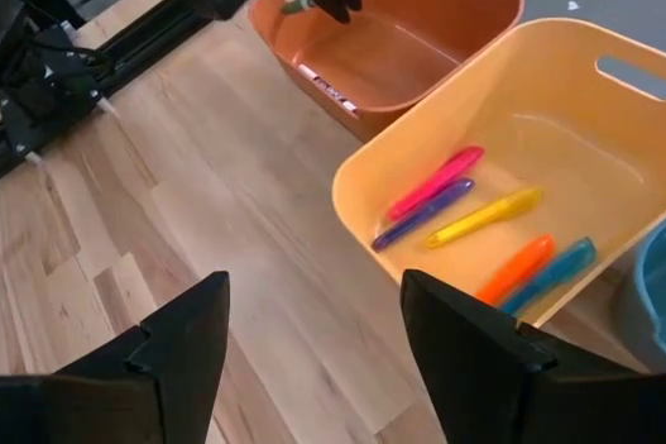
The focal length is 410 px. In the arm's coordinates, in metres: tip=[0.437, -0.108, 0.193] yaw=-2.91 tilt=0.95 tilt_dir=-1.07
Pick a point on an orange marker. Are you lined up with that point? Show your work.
Orange marker: at (536, 253)
Spot straight below the gripper: (402, 390)
Offset right in the picture ≈ 0.100 m
Offset up in the picture ≈ 0.078 m
Picture right, in the arm's axes = (cos(yaw), sin(yaw)) = (cos(-2.91), sin(-2.91)) = (-0.973, -0.230)
Picture up, in the arm's axes = (-sin(yaw), cos(yaw)) = (0.230, -0.973)
Move = offset right × picture right + offset up × picture up = 0.100 × (-0.973, -0.230) + 0.078 × (0.230, -0.973) = (-0.079, -0.099) m
Goal = tip + move = (0.437, -0.108) + (-0.079, -0.099) = (0.358, -0.207) m
Length of the move = √((-0.079)² + (-0.099)²) = 0.127 m
Lined up (within 0.02 m)? 0.127 ≥ 0.02, so no
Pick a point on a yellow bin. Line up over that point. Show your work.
Yellow bin: at (575, 133)
Spot straight below the gripper: (402, 390)
Offset right in the picture ≈ 0.152 m
Offset up in the picture ≈ 0.170 m
Picture right, in the arm's axes = (cos(yaw), sin(yaw)) = (cos(-2.91), sin(-2.91)) = (-0.973, -0.230)
Picture up, in the arm's axes = (-sin(yaw), cos(yaw)) = (0.230, -0.973)
Move = offset right × picture right + offset up × picture up = 0.152 × (-0.973, -0.230) + 0.170 × (0.230, -0.973) = (-0.109, -0.200) m
Goal = tip + move = (0.437, -0.108) + (-0.109, -0.200) = (0.328, -0.308) m
Length of the move = √((-0.109)² + (-0.200)²) = 0.228 m
Lined up to begin with (within 0.02 m)? 0.228 ≥ 0.02, so no
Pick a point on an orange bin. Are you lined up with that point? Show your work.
Orange bin: at (384, 57)
Spot straight below the gripper: (402, 390)
Offset right in the picture ≈ 0.029 m (measured in the arm's xy plane; from this camera angle, the point appears left of the landing spot)
Offset up in the picture ≈ 0.297 m
Picture right, in the arm's axes = (cos(yaw), sin(yaw)) = (cos(-2.91), sin(-2.91)) = (-0.973, -0.230)
Picture up, in the arm's axes = (-sin(yaw), cos(yaw)) = (0.230, -0.973)
Move = offset right × picture right + offset up × picture up = 0.029 × (-0.973, -0.230) + 0.297 × (0.230, -0.973) = (0.040, -0.296) m
Goal = tip + move = (0.437, -0.108) + (0.040, -0.296) = (0.477, -0.404) m
Length of the move = √(0.040² + (-0.296)²) = 0.299 m
Lined up (within 0.02 m)? 0.299 ≥ 0.02, so no
